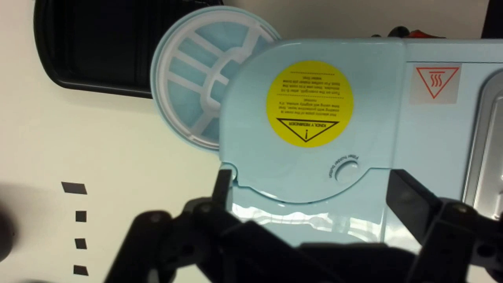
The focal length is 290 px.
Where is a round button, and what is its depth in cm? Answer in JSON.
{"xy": [346, 171], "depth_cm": 22.6}
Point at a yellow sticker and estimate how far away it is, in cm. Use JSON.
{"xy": [309, 95], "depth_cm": 21.7}
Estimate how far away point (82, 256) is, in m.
0.49
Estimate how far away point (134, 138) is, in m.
0.44
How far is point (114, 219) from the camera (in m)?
0.48
